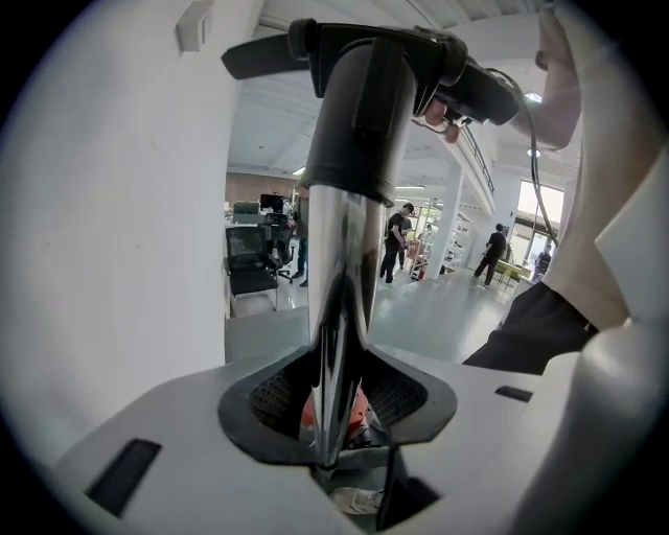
> How far does the surface at x=247, y=211 lie from the point of view of this shot, in centimetres?
about 340 cm
> How far does the black office chair near x=251, y=273 lie from the point of view of this shot, in centimetres?
about 184 cm
> How far does the surface at x=446, y=235 lie from the point of view of this shot, in centimetres?
about 275 cm
> How far does the surface at x=262, y=349 lie from the point of view of this shot, in centimetres?
about 105 cm
> How far does the surface at x=337, y=169 lie from the point of view of this shot, in centimetres?
about 6 cm
